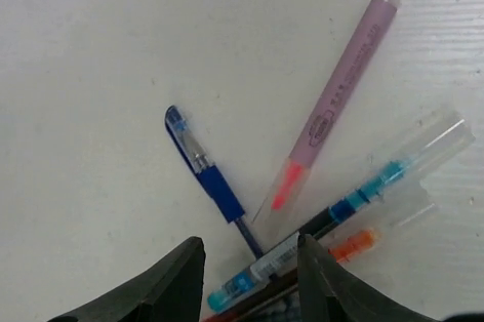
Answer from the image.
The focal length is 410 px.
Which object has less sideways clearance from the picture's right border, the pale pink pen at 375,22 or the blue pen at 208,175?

The pale pink pen.

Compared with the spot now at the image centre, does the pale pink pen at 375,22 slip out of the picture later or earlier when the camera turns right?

Later.

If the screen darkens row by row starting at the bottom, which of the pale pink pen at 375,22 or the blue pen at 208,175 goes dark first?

The blue pen.

